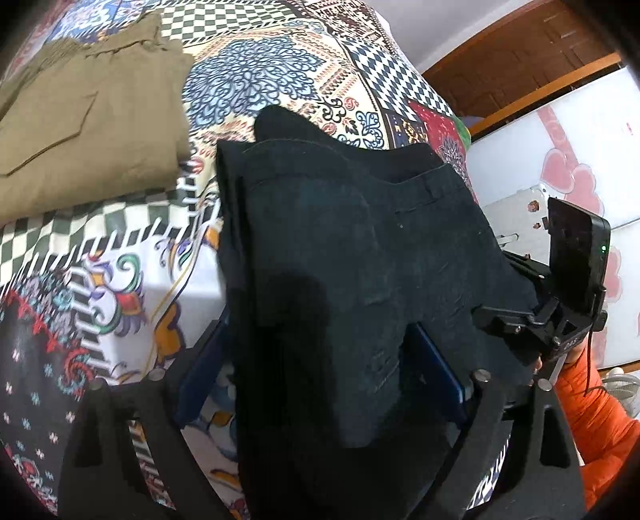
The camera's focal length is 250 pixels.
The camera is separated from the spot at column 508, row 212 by seven hundred ninety millimetres.
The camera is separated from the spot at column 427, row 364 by eighty-three millimetres.
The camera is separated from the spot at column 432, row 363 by eighty millimetres.
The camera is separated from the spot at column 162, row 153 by one hundred two millimetres.
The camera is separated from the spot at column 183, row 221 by one hundred twenty-five millimetres.
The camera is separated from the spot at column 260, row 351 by ninety-one millimetres.
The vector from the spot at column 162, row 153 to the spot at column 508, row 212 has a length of one thousand one hundred ten millimetres.
